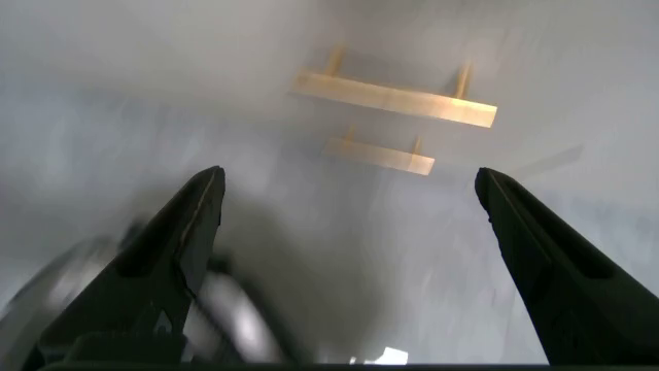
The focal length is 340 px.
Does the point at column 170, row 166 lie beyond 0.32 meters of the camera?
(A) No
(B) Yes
B
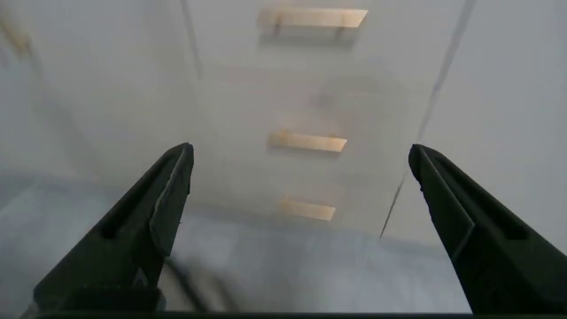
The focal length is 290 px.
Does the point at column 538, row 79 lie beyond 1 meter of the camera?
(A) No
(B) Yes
A
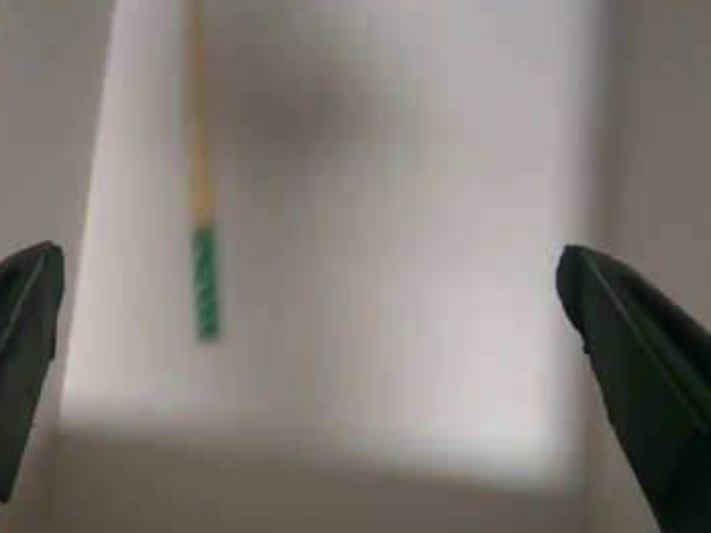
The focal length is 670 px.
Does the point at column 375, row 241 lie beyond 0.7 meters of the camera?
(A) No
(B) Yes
A
